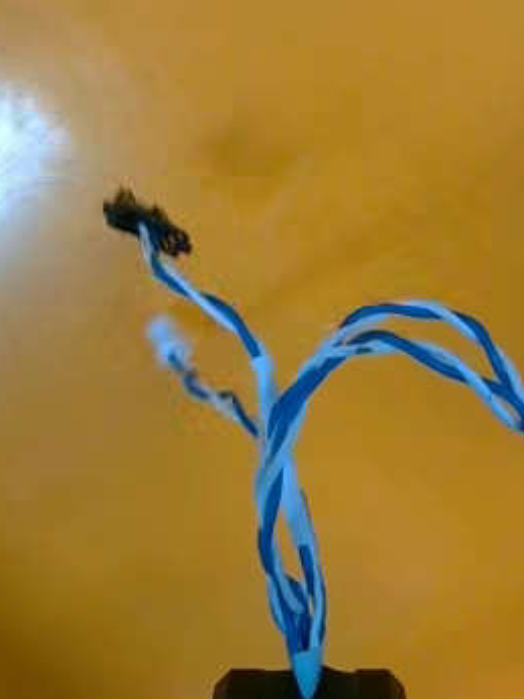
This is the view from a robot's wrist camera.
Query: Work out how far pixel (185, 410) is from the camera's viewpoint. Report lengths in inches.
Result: 6.6 inches.
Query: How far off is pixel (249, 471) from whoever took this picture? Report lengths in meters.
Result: 0.171 meters.
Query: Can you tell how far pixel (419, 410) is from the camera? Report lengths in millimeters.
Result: 160 millimeters.
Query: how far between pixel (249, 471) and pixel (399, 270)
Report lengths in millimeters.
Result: 54 millimeters.
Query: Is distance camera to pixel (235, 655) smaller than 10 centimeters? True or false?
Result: False.
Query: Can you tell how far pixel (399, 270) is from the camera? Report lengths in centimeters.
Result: 14.7 centimeters.
